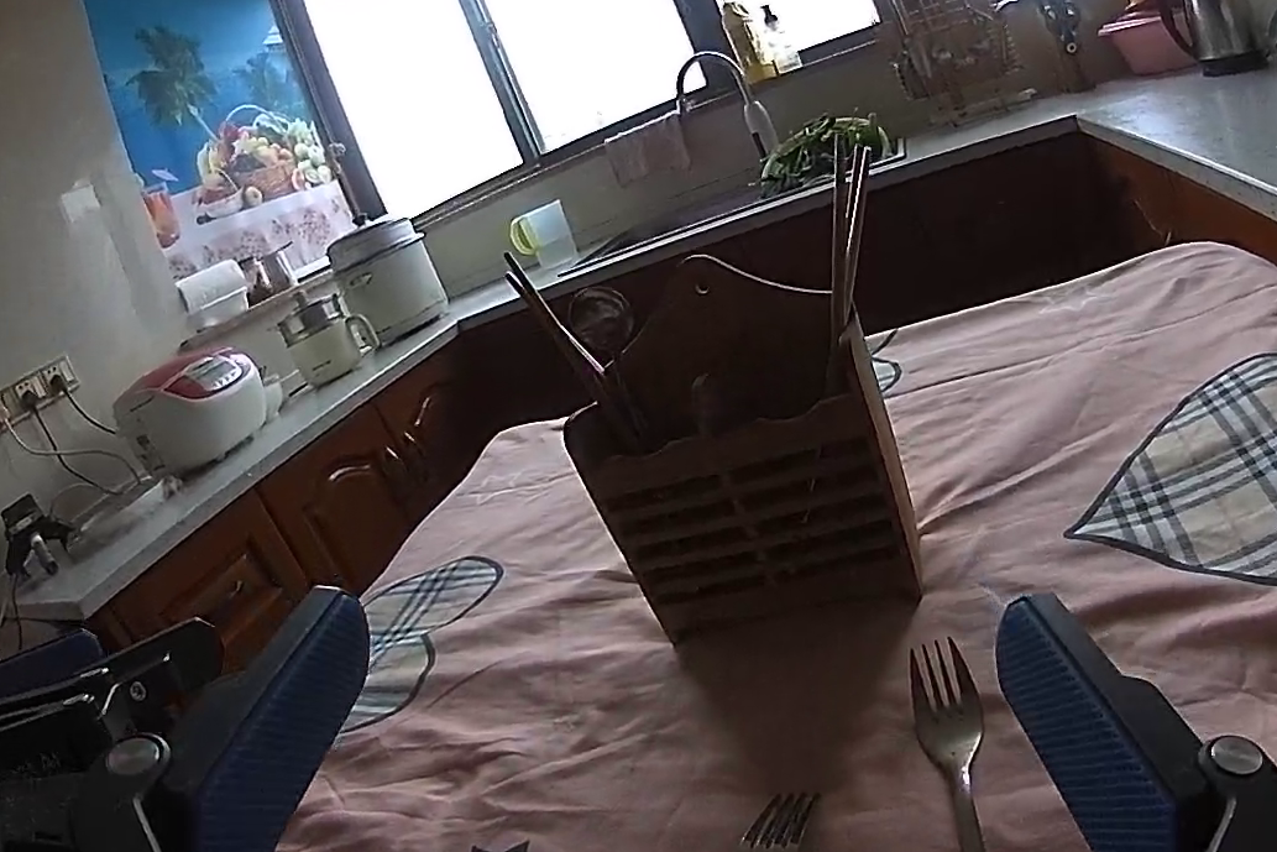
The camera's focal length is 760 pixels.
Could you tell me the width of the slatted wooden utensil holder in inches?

5.9 inches

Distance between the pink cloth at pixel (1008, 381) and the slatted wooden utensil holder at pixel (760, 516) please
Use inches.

10.6 inches

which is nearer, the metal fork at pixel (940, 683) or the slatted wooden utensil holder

the metal fork

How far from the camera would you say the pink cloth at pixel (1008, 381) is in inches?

20.6 inches

